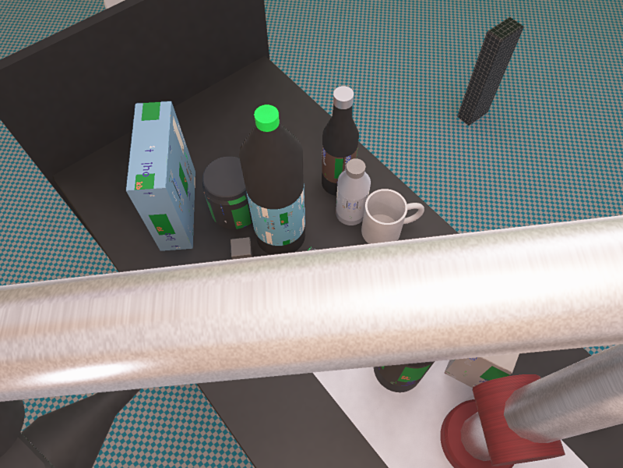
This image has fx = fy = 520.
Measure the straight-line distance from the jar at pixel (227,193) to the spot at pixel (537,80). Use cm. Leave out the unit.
200.4
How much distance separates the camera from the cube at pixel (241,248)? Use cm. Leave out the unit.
87.3
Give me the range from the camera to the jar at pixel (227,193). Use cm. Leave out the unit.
84.0
